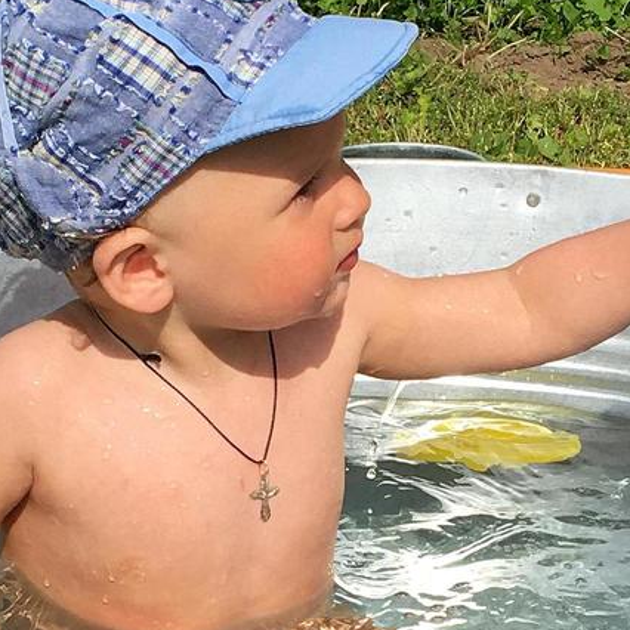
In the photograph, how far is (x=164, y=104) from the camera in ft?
4.93

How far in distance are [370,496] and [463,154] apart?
45 cm

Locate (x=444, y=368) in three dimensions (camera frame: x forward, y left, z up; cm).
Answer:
(195, -13, -5)

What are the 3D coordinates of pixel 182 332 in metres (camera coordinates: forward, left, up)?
(1.71, 0.12, -0.02)

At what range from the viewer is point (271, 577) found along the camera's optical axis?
179cm

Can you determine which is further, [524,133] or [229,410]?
[524,133]

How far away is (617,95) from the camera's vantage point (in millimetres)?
3306

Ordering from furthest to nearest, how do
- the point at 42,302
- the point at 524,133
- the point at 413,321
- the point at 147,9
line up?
the point at 524,133
the point at 42,302
the point at 413,321
the point at 147,9

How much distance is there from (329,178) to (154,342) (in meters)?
0.24

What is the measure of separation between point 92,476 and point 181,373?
122mm

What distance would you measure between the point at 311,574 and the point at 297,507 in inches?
3.2

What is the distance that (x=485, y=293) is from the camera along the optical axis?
1921 millimetres

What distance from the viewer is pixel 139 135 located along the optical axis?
1510 mm

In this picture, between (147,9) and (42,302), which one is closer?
(147,9)

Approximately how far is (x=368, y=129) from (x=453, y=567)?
115cm

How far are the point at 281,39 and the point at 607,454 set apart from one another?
2.96ft

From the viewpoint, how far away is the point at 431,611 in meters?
2.01

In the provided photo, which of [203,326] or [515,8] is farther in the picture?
[515,8]

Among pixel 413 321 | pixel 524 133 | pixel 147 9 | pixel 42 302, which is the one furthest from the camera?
pixel 524 133

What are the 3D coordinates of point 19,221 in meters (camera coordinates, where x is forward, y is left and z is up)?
(1.58, 0.24, 0.08)

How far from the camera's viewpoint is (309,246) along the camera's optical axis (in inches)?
62.3

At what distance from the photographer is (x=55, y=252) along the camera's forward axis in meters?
1.61

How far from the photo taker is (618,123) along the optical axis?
10.3 ft
